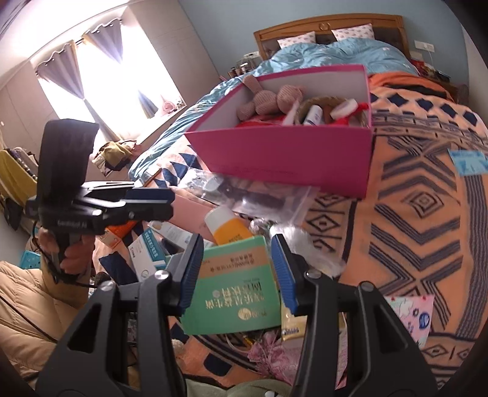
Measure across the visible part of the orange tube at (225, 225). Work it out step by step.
True size ≈ 4.2 cm
Edges: (211, 233), (241, 218)
Size in the image = √((241 - 211)² + (233 - 218)²) = 34 px
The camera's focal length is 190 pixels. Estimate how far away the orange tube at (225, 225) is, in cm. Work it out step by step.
Distance from the camera = focal length × true size / size in the image = 190 × 4.2 / 34 = 23.5 cm
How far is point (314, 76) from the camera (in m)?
0.314
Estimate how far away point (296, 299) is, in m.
0.067
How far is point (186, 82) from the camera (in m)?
2.286
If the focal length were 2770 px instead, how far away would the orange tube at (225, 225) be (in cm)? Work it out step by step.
Distance from the camera = focal length × true size / size in the image = 2770 × 4.2 / 34 = 342.2 cm
